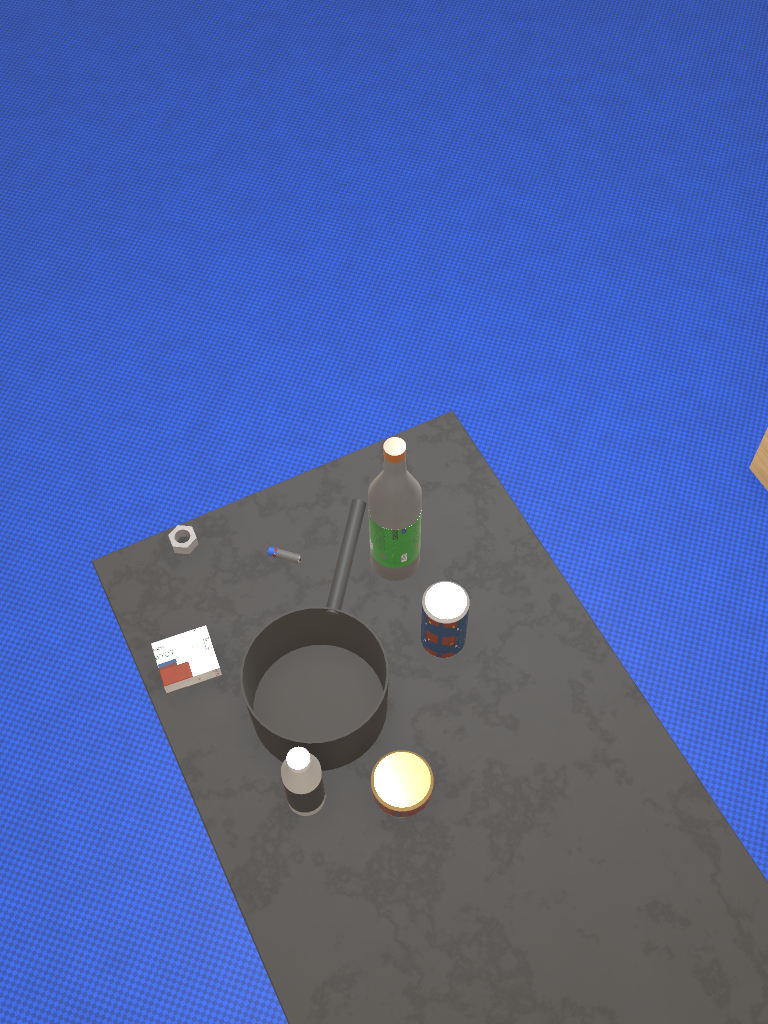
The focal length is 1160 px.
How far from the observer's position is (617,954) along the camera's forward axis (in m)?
1.481

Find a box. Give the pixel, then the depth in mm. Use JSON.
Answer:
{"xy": [186, 659], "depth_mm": 1675}

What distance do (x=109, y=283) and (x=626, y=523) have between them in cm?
148.3

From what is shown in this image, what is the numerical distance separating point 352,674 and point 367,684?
0.027 metres

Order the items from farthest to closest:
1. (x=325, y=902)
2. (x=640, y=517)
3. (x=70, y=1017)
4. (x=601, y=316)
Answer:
1. (x=601, y=316)
2. (x=640, y=517)
3. (x=70, y=1017)
4. (x=325, y=902)

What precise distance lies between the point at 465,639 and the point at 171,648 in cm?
42.8

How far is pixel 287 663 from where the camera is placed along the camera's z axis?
66.70 inches

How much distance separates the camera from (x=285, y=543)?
180.6 cm

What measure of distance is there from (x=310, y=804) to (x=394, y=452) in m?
0.479

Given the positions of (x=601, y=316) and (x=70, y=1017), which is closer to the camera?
(x=70, y=1017)

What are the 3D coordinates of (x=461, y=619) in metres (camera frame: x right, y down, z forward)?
(0.107, 0.148, 1.607)

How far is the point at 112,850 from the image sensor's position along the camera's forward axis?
2.280m

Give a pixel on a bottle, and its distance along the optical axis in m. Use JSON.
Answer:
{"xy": [395, 516], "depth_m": 1.612}

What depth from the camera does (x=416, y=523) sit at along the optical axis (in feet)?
5.434

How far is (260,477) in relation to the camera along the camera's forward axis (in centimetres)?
274.1

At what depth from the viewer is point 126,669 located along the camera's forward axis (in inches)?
97.79

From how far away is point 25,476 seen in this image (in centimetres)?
274.9

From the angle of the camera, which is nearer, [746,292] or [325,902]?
[325,902]

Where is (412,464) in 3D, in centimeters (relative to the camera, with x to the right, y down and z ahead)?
(4.6, -7.7, 188.2)
